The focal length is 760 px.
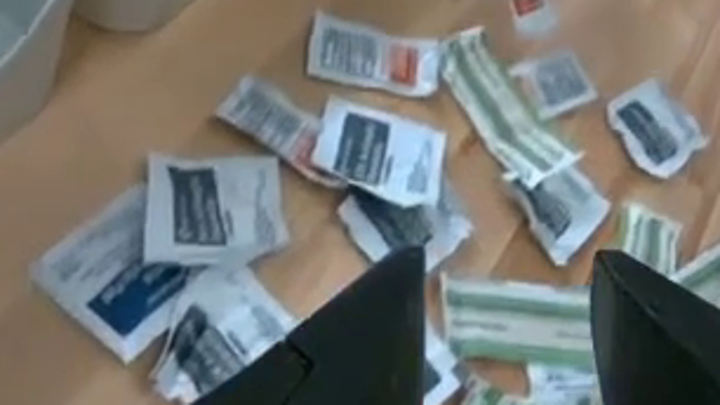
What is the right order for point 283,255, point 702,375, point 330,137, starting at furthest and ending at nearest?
point 330,137 → point 283,255 → point 702,375

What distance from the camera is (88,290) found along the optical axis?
10.95 inches

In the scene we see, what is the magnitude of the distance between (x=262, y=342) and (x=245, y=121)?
9.2 centimetres

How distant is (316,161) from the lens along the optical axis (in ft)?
1.056

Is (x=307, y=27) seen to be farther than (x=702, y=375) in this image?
Yes

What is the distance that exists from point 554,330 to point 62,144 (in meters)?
0.213

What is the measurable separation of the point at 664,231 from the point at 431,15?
16.1cm

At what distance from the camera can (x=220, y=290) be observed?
289mm

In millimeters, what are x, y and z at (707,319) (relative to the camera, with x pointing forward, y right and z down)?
(79, 37, 13)

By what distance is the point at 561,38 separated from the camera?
15.83 inches

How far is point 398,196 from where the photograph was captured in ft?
1.050

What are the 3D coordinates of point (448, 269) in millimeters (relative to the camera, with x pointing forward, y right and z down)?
(327, 39, 28)

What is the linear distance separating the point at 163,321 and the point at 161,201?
0.144 ft

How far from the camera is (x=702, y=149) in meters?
0.405

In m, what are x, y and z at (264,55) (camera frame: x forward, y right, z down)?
(0.340, -0.041, -0.065)

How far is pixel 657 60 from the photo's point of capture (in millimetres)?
422

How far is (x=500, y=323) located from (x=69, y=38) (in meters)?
0.210

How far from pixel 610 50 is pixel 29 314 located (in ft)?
1.025

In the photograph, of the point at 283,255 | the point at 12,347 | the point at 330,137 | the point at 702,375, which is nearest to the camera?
the point at 702,375

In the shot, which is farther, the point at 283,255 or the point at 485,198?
the point at 485,198

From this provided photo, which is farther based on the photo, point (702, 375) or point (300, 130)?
point (300, 130)

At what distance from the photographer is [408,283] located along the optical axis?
0.093 meters

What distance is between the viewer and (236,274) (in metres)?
0.294
